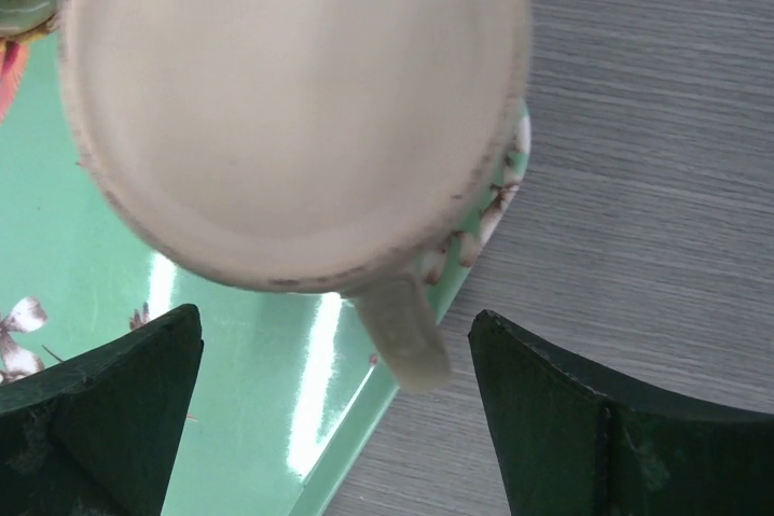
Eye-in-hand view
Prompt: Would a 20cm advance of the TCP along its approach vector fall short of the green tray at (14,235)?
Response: nope

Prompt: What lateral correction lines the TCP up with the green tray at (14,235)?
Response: Close to 16.0cm left.

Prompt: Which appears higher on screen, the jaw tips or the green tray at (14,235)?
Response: The green tray at (14,235) is higher in the image.

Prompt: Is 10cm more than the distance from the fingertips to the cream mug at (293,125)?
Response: yep

